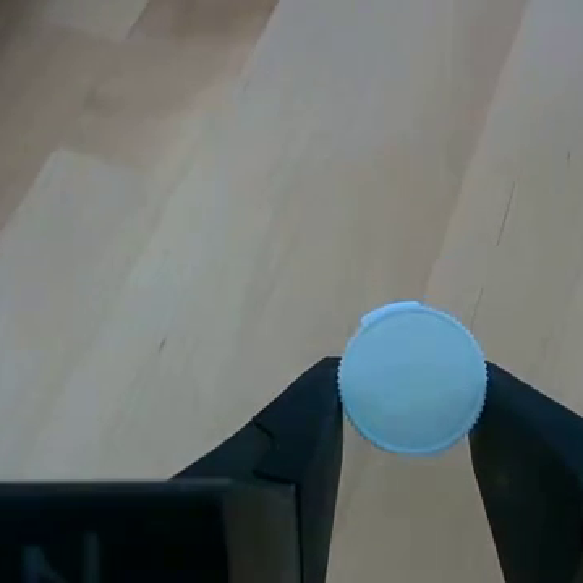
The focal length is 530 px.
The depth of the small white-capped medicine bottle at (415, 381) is 9 cm.
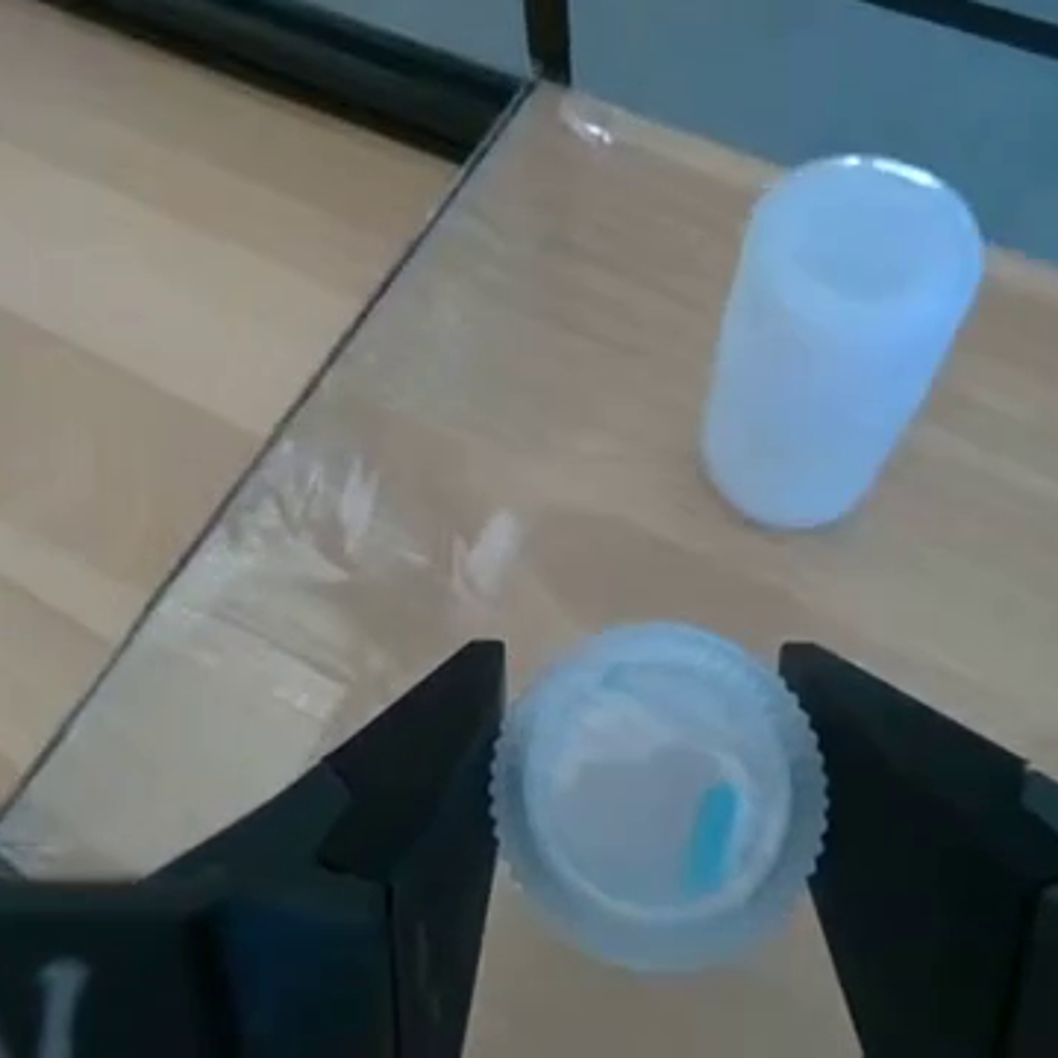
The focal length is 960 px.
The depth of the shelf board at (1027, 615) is 17 cm.
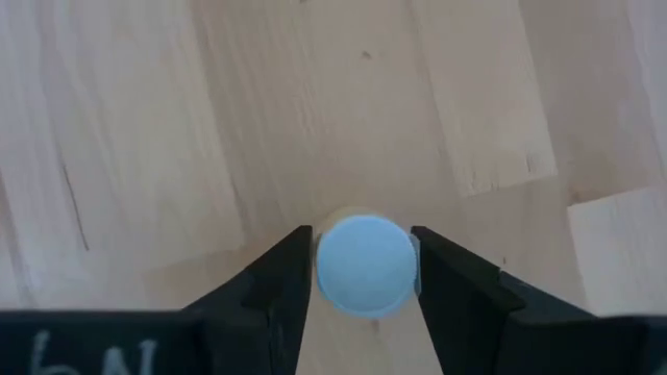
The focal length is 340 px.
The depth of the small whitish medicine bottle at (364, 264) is 9 cm.
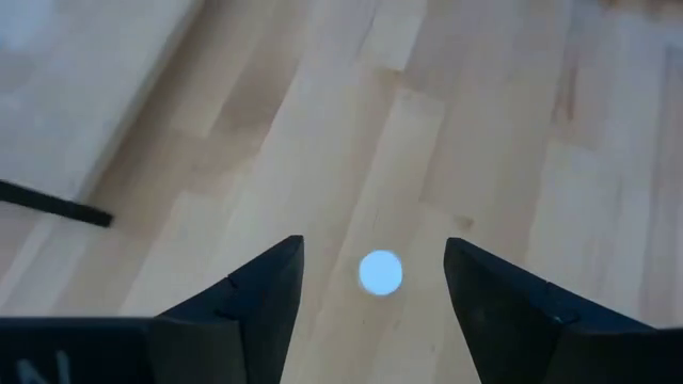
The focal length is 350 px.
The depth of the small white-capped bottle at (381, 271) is 27 cm.
